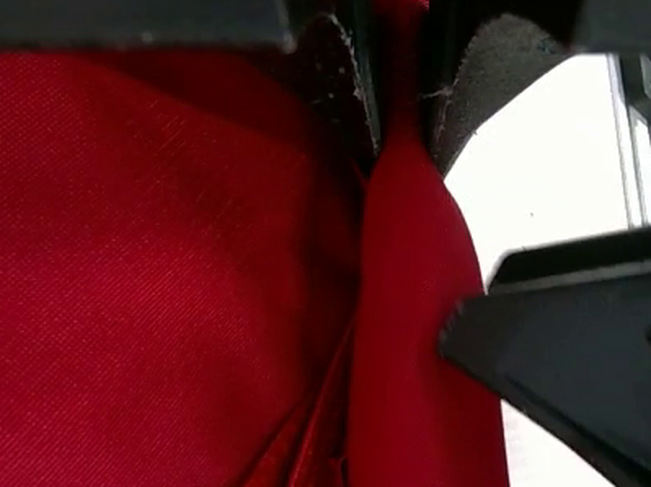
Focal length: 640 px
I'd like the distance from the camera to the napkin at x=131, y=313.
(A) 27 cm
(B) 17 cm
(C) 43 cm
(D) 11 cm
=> (D)
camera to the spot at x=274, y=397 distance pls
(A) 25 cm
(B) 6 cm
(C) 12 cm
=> (C)
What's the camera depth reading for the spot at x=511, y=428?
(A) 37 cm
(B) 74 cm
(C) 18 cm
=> (C)
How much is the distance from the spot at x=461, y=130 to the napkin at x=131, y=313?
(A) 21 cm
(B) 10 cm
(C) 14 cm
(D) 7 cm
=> (D)
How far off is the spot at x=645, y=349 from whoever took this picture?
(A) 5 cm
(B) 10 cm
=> (B)
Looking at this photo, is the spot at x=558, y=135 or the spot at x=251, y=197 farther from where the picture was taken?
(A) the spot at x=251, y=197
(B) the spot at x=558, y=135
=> (B)
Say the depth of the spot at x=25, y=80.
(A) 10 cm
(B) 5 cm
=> (A)
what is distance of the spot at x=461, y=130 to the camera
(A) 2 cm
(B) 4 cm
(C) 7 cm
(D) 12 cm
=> (D)
